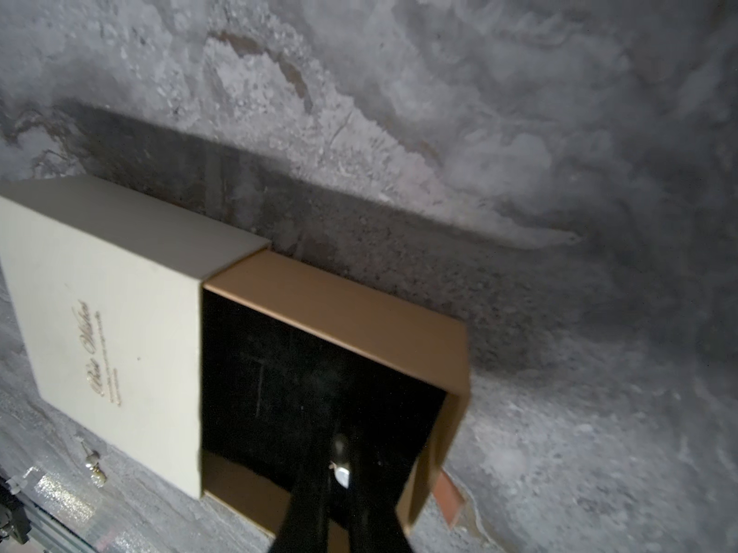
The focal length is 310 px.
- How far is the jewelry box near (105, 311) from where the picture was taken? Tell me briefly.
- Close to 9.4 cm.
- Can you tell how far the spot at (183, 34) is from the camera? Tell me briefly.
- I'd say 9.2 cm.
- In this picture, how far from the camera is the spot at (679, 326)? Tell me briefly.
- 8.4 cm, roughly.
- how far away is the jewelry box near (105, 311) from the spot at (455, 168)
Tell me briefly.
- Approximately 11.6 cm.
